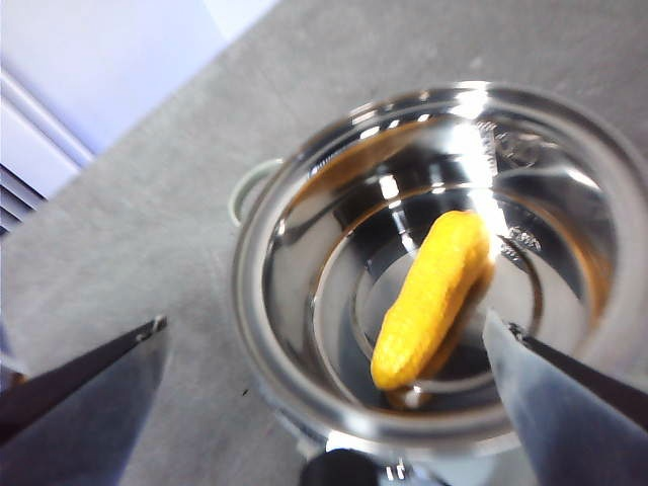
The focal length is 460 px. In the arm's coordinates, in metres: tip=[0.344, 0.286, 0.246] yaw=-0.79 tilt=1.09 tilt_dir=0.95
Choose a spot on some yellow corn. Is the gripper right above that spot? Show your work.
Yellow corn: pixel (430, 298)
Spot straight below the gripper: (393, 429)
Offset right in the image: about 0.024 m
Offset up in the image: about 0.086 m
Image right, in the arm's axes = (cos(yaw), sin(yaw)) = (cos(-0.79), sin(-0.79)) = (0.704, -0.710)
Image up, in the arm's axes = (-sin(yaw), cos(yaw)) = (0.710, 0.704)
Move = offset right * image right + offset up * image up = 0.024 * (0.704, -0.710) + 0.086 * (0.710, 0.704) = (0.078, 0.044) m
Goal = tip + move = (0.344, 0.286) + (0.078, 0.044) = (0.422, 0.330) m
Length of the move = sqrt(0.078^2 + 0.044^2) = 0.090 m
Lined up (within 0.02 m)? 0.090 >= 0.02, so no
